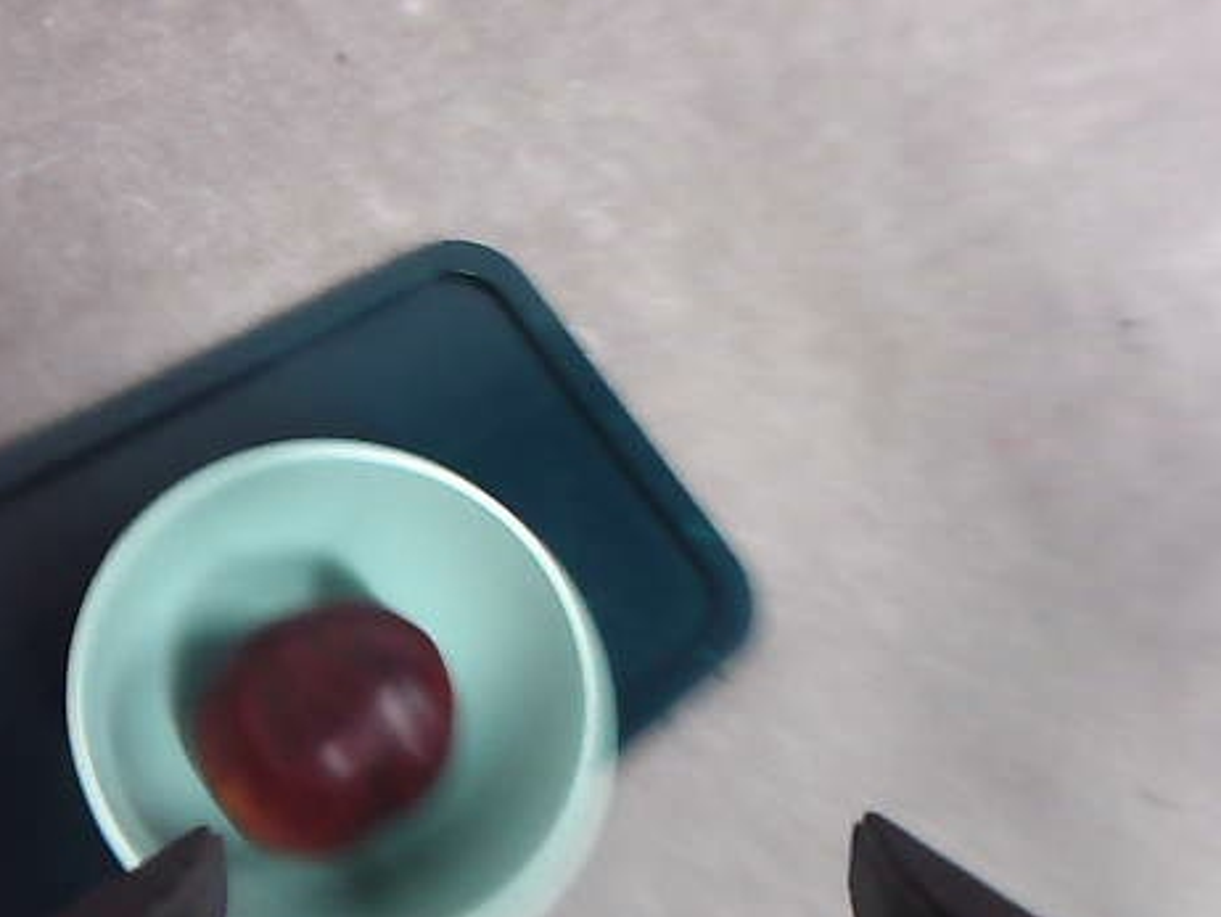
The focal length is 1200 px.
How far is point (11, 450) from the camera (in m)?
0.319
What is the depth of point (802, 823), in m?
0.363
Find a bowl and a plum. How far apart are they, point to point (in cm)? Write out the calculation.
Bowl: at (551, 624), depth ≈ 30.5 cm
Plum: at (326, 728), depth ≈ 28.6 cm
Difference in the image plane ≈ 5.9 cm
Depth difference = 30.5 − 28.6 = 1.9 cm
Distance = √(difference in the image plane² + depth difference²) = √(5.9² + 1.9²) = 6.2 cm
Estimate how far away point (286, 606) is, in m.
0.330
